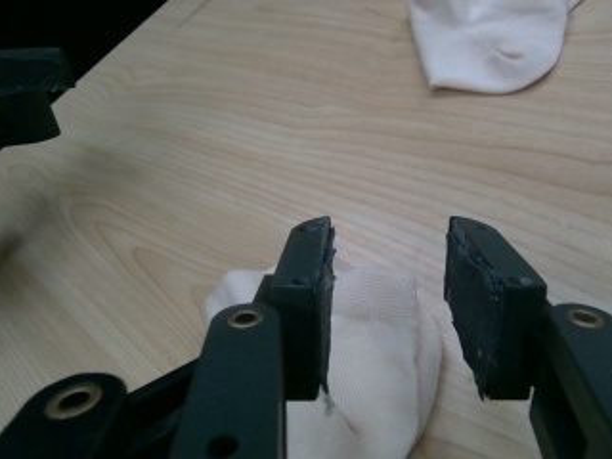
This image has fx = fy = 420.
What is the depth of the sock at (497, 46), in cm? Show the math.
True size ≈ 7.5 cm
Opposite edges: (417, 46), (561, 46)
Size in pixels = 561 - 417 = 144 px
Distance from the camera = focal length × true size / size in pixels = 420 × 7.5 / 144 = 21.9 cm
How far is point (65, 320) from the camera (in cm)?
22.2
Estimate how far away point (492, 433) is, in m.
0.13
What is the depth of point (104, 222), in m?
0.26
